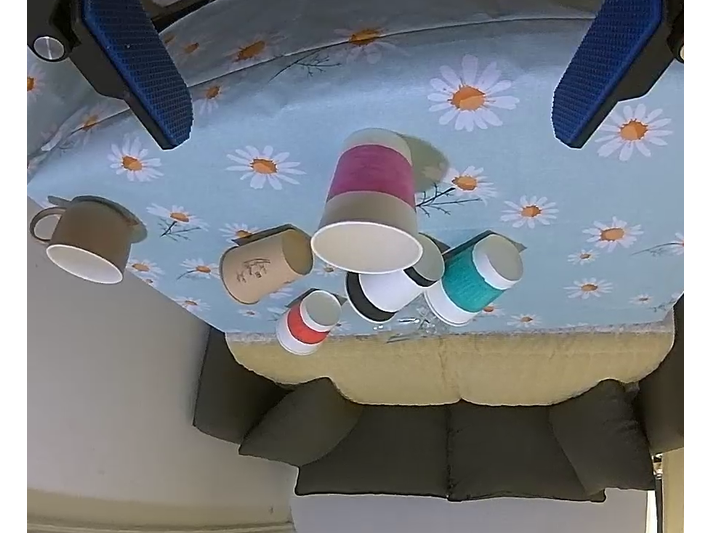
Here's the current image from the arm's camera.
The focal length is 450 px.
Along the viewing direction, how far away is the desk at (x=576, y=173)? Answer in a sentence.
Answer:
The image puts the desk at (x=576, y=173) at a depth of 33.7 cm.
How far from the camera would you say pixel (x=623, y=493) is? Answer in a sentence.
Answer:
Pixel (x=623, y=493) appears at a camera distance of 127.8 cm.
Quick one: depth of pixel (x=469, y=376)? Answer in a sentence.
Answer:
The range from the camera to pixel (x=469, y=376) is 107.6 cm.
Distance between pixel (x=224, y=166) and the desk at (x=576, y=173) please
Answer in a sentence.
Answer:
The vector from pixel (x=224, y=166) to the desk at (x=576, y=173) has a length of 30.4 cm.
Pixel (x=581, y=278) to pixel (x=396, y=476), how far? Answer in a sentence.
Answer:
The Euclidean distance from pixel (x=581, y=278) to pixel (x=396, y=476) measures 114.0 cm.
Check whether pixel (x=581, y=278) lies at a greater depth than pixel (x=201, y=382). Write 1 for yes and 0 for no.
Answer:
0
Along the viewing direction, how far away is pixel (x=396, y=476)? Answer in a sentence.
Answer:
The range from the camera to pixel (x=396, y=476) is 139.5 cm.
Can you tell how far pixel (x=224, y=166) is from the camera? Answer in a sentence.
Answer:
Looking through the camera, pixel (x=224, y=166) is about 38.2 cm away.
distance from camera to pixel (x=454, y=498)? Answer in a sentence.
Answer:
Pixel (x=454, y=498) sits 134.3 cm from the camera.
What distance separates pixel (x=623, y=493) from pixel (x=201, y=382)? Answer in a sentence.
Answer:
As the crow flies, pixel (x=623, y=493) to pixel (x=201, y=382) is 149.7 cm.
